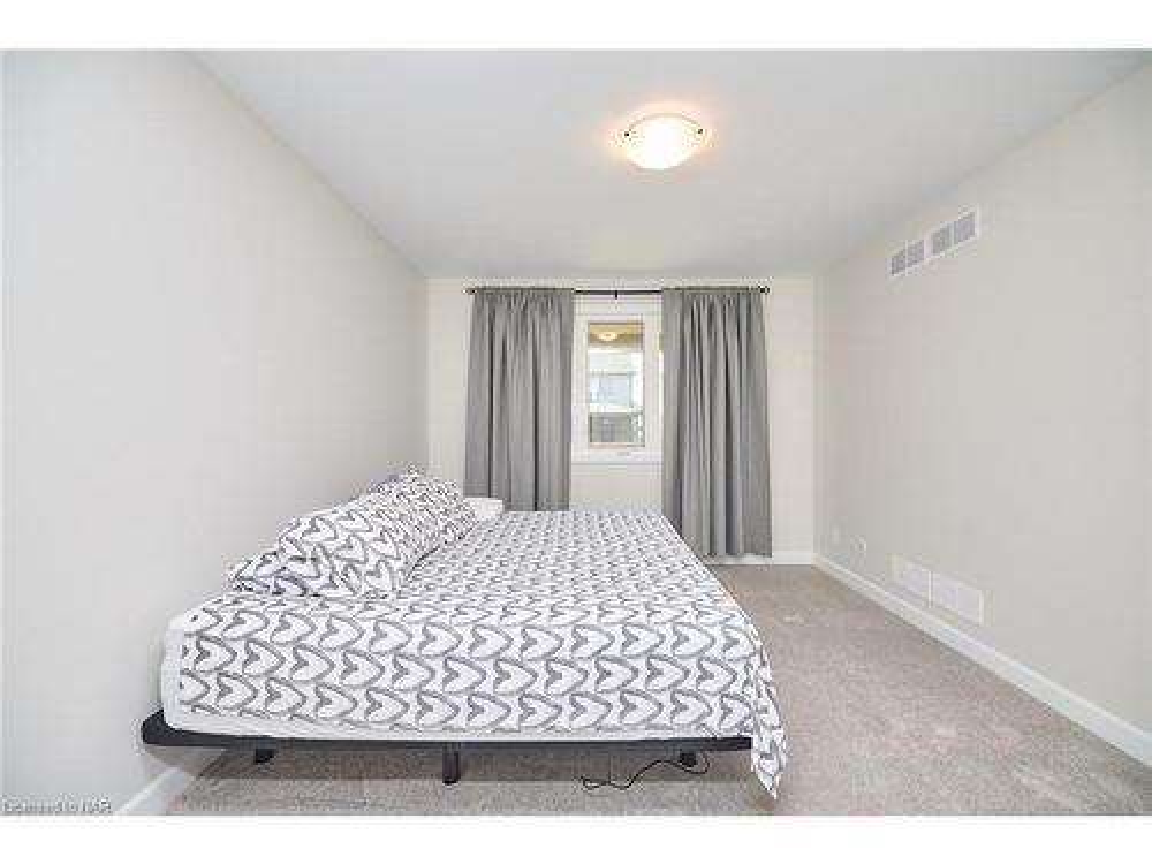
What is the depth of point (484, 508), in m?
3.158
